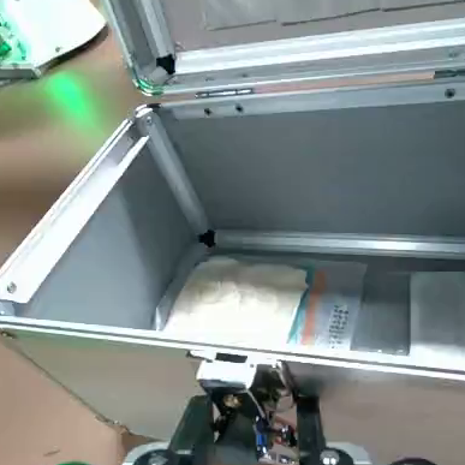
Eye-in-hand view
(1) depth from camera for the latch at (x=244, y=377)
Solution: 5.5 in
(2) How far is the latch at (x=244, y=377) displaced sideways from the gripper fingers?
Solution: 0.1 in to the left
